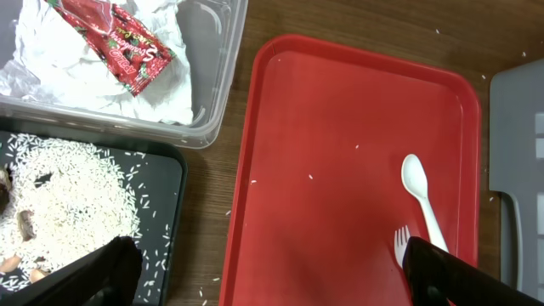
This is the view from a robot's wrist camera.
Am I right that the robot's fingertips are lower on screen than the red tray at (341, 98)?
Yes.
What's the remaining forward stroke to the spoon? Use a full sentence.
Ignoring sideways offset, the spoon is ahead of the fingertips along the gripper's axis by 21.5 cm.
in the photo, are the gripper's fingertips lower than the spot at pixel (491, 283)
No.
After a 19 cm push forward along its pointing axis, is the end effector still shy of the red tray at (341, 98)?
Yes.
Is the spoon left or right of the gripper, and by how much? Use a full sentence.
Taken left-right from the claw, the spoon is located 16.8 cm right.
